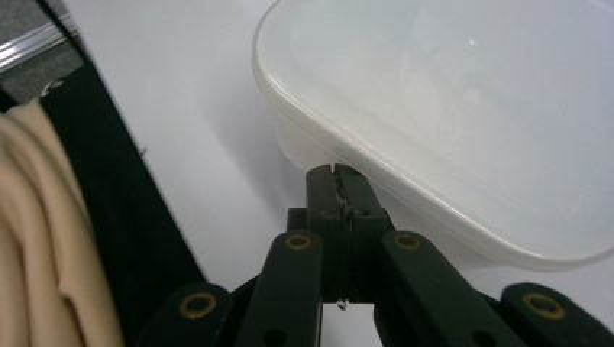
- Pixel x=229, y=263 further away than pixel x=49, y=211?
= no
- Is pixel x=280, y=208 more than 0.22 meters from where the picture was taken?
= no
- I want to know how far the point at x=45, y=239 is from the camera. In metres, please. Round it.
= 0.22
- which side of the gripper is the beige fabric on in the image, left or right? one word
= Left
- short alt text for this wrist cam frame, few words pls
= Black gripper at a white plastic container
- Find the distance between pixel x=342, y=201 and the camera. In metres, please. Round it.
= 0.09
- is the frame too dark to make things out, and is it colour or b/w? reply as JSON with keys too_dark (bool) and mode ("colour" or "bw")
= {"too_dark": false, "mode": "colour"}
